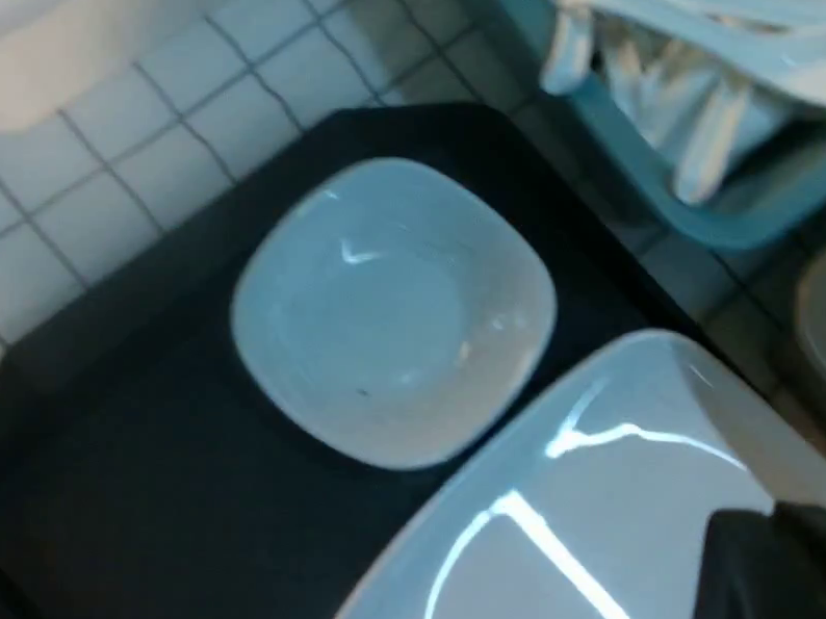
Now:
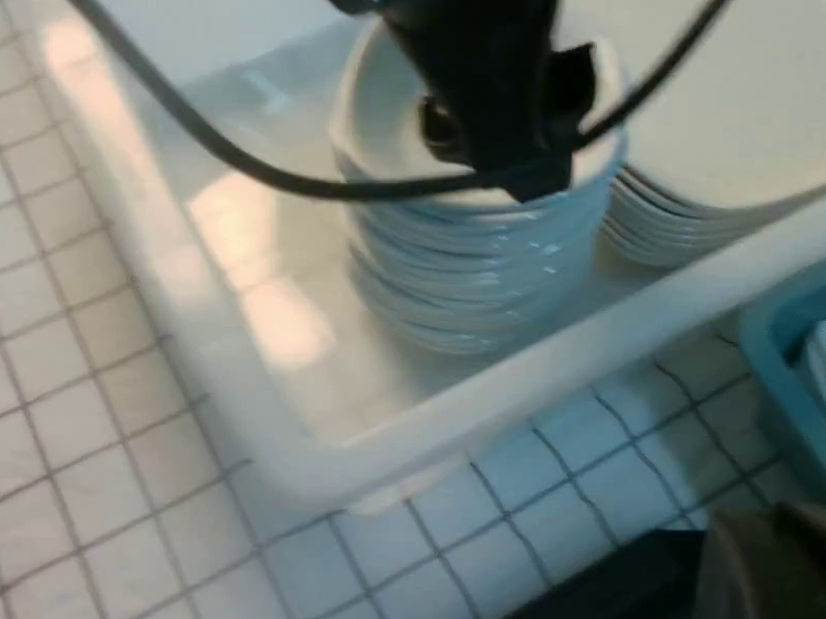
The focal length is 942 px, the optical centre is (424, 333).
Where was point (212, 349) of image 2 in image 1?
out of view
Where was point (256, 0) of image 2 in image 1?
out of view
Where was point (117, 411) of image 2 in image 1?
out of view
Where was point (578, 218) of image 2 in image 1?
out of view
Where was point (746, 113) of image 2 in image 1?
out of view
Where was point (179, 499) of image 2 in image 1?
out of view
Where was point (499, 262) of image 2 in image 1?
out of view
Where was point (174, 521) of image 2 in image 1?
out of view
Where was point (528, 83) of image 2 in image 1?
moved
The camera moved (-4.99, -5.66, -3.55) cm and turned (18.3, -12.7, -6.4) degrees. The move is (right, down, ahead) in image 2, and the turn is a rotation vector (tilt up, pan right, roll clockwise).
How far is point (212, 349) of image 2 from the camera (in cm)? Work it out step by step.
Same point in image 1: out of view, so can't triangulate
Depth by eye ≈ 38.3 cm
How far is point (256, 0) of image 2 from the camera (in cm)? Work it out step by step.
Same point in image 1: out of view, so can't triangulate
Depth by eye ≈ 60.9 cm
